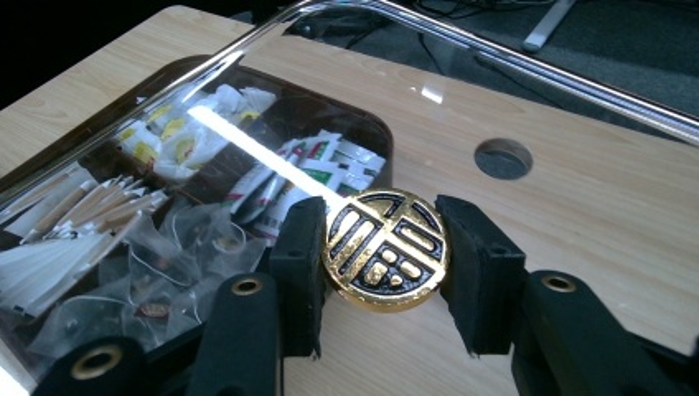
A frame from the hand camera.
the camera and pixel (203, 195) more than 60 centimeters apart?
no

the camera and pixel (384, 179) more than 50 centimeters apart?
no

the camera and pixel (167, 179) more than 51 centimeters apart?
no

the camera and pixel (668, 152) more than 20 centimeters apart?
yes

the camera and pixel (431, 149) more than 60 centimeters apart?
no

the camera and pixel (465, 78) more than 70 centimeters apart?
yes

